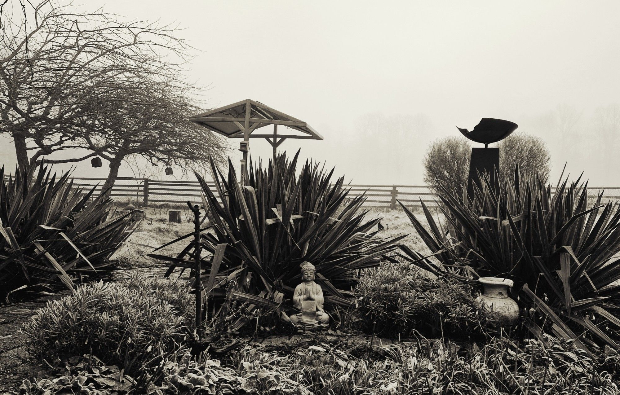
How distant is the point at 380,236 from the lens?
38.5 feet

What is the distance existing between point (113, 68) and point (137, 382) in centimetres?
1212

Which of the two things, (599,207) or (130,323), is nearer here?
(130,323)

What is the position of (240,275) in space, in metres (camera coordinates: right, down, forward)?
(-0.52, 0.59, 3.45)

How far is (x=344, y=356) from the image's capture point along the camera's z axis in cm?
264

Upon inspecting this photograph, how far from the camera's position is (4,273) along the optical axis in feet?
13.2

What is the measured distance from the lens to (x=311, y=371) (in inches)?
94.7

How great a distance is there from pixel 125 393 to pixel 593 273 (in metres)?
3.42

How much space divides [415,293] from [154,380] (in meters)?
1.89

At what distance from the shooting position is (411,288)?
3.48 m

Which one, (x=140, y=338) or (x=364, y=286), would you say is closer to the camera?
(x=140, y=338)

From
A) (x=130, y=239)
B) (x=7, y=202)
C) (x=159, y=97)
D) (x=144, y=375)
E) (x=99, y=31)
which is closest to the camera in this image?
(x=144, y=375)

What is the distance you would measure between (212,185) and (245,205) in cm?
1765

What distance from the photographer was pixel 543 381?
2.27m

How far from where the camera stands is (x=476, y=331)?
3369mm

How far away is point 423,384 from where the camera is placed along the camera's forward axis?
230 centimetres

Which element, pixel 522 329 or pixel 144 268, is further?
pixel 144 268

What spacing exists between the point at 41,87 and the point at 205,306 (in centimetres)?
1054

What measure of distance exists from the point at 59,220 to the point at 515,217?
406cm

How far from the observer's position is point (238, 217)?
360 centimetres

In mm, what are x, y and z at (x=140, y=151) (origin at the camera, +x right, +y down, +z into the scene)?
(-5522, -1498, 14953)

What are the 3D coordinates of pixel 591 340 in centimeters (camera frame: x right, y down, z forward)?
(205, 104, 334)

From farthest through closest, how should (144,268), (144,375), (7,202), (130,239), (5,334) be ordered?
(130,239)
(144,268)
(7,202)
(5,334)
(144,375)
